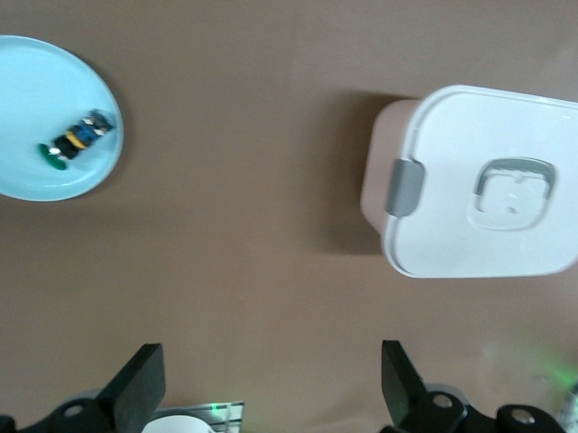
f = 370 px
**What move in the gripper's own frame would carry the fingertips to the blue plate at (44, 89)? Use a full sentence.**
The fingertips need to go 0.284 metres left, 0.177 metres up and 0.275 metres forward.

